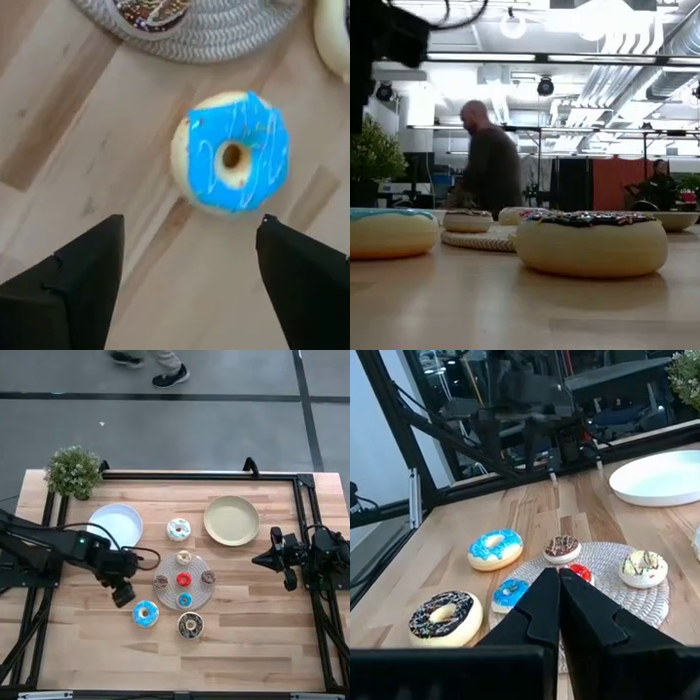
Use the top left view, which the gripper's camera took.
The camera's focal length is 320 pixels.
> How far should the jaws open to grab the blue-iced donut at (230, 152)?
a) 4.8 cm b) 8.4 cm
b
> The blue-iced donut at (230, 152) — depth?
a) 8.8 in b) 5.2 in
a
